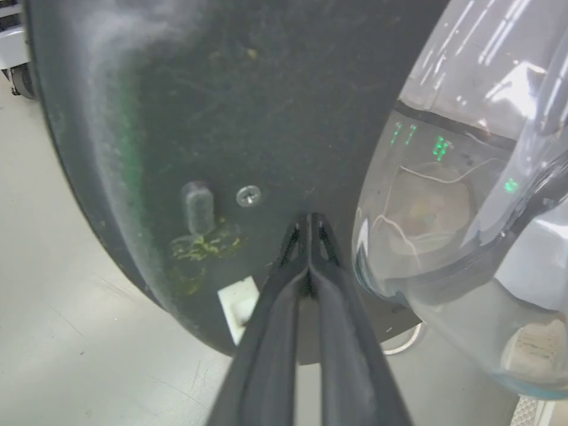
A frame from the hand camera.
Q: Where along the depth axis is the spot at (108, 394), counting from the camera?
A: Looking through the camera, the spot at (108, 394) is about 0.571 meters away.
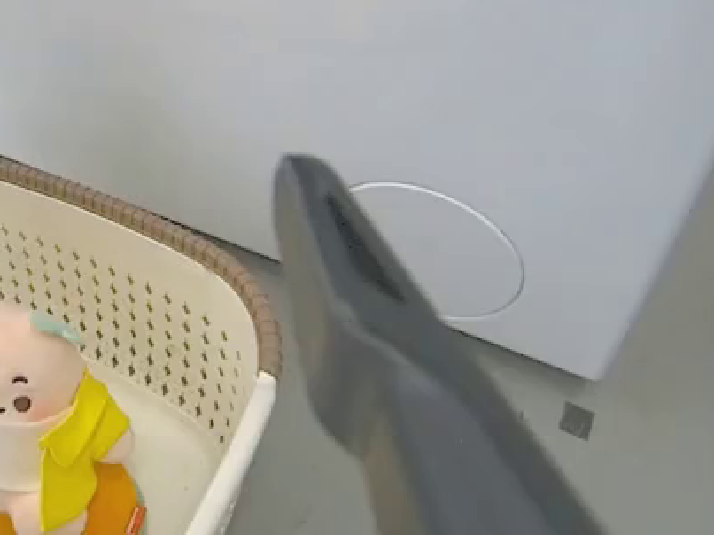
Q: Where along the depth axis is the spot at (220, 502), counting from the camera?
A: Looking through the camera, the spot at (220, 502) is about 0.358 meters away.
